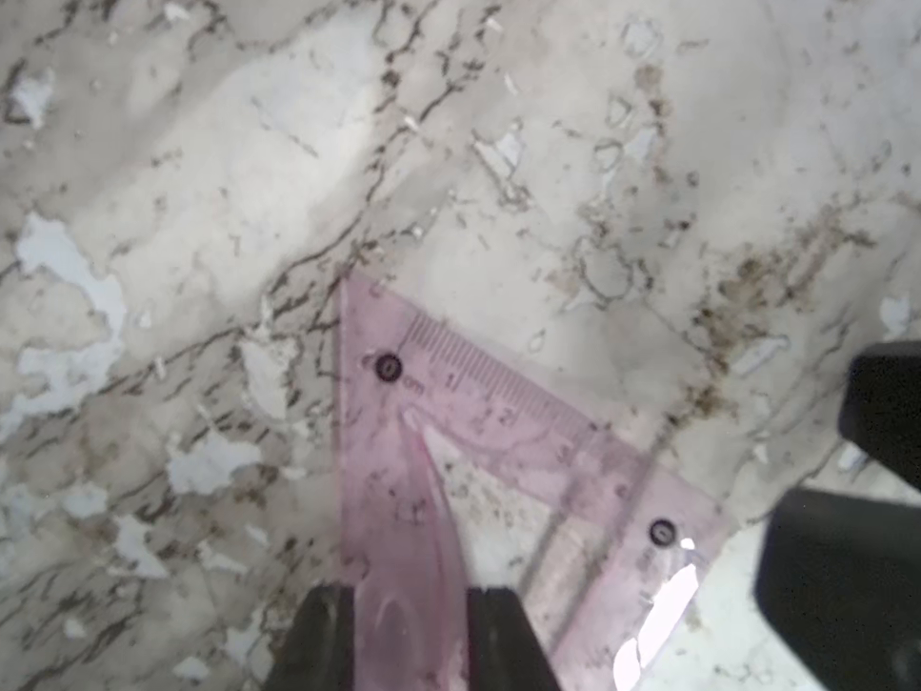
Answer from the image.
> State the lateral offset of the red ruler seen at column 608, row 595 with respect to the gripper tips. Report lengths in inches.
right 1.4 in
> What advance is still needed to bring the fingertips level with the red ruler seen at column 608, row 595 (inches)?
0.4 in
